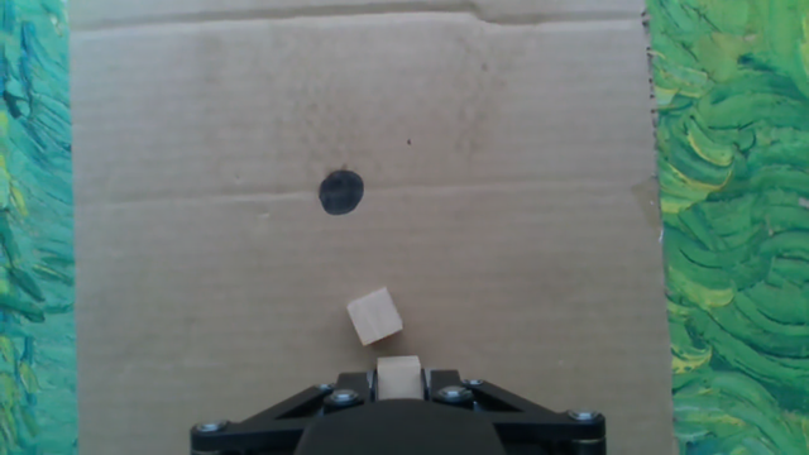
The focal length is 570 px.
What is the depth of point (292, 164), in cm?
27.8
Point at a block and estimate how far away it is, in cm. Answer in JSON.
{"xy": [372, 310], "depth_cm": 26.4}
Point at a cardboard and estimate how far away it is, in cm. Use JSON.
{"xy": [482, 114], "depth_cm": 28.0}
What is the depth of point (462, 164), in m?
0.279
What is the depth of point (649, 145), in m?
0.281
